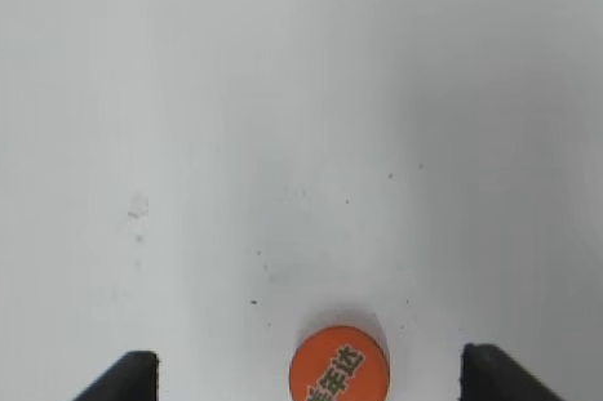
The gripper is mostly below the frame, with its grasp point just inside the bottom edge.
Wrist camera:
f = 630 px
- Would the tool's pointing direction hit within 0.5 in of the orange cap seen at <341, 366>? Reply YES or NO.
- NO
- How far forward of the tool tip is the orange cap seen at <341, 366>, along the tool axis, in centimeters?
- 4.5 cm
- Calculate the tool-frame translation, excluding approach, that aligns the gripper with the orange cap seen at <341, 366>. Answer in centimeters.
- right by 0.9 cm and down by 2.3 cm
